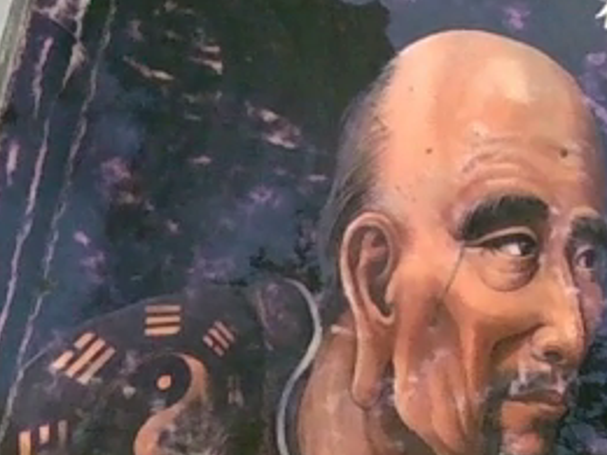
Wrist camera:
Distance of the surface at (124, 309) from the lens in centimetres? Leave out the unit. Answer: 9.3
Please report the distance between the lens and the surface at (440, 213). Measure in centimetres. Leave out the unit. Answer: 10.9
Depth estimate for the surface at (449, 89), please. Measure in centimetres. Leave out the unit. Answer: 11.0
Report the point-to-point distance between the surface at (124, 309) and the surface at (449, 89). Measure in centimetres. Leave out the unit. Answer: 4.7
